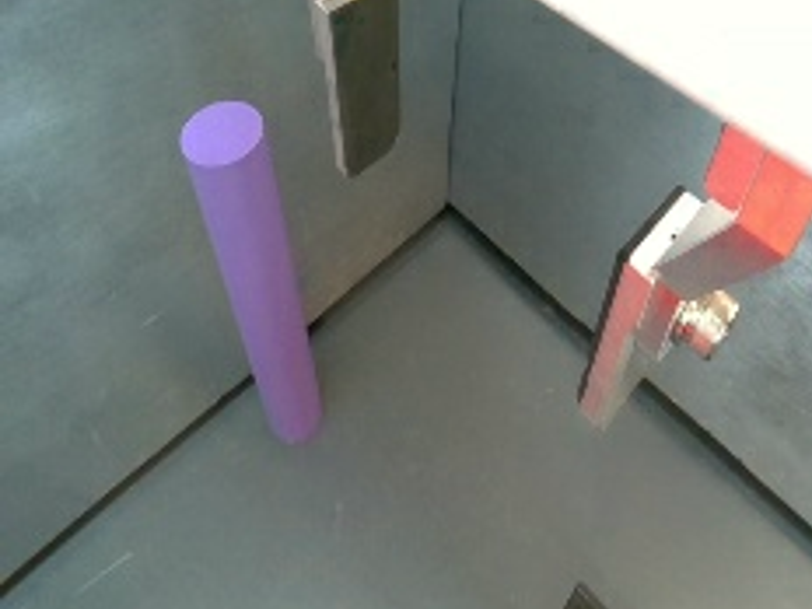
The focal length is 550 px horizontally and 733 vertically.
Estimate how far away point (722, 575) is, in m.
0.29
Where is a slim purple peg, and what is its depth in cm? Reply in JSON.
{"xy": [225, 152], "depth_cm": 21.1}
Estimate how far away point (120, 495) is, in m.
0.31
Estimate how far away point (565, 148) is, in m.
0.37
